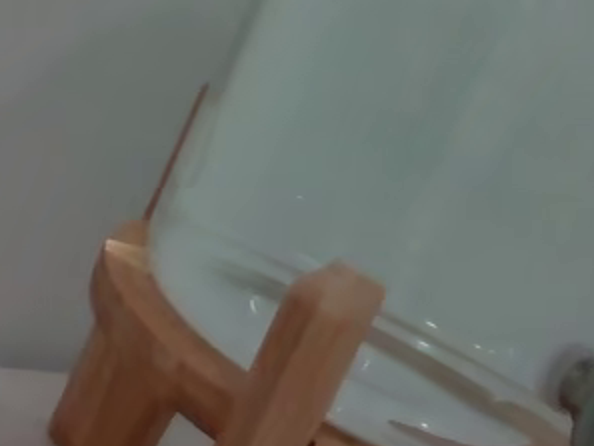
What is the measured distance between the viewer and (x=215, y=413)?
0.266m

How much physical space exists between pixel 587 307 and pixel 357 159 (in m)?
0.063

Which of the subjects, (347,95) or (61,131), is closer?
(347,95)

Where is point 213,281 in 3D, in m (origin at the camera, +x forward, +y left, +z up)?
(0.309, 0.021, -0.015)

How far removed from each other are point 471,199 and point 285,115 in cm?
5.0

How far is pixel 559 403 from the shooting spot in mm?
292

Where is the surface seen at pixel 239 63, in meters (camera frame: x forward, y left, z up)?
(0.309, 0.015, 0.041)

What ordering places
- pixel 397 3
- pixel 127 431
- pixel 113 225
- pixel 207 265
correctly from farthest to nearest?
pixel 113 225, pixel 127 431, pixel 207 265, pixel 397 3

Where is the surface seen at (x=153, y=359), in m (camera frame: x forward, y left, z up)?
(0.284, 0.033, -0.031)

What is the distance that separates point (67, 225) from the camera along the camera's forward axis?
0.446 m

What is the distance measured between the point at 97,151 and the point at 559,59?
21.8 cm

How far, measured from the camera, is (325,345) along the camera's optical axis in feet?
0.792

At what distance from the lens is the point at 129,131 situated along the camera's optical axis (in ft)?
1.434

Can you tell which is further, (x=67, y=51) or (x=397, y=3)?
(x=67, y=51)

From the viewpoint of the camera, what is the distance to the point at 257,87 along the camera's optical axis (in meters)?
0.297

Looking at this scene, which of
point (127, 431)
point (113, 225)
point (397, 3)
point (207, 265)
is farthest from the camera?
point (113, 225)

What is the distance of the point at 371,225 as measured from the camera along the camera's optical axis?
0.282 metres

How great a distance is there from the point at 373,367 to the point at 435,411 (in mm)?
18

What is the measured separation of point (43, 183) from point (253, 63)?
0.155 metres

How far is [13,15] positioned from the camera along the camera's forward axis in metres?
0.394

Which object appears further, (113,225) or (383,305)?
(113,225)

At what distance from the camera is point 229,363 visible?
10.88 inches
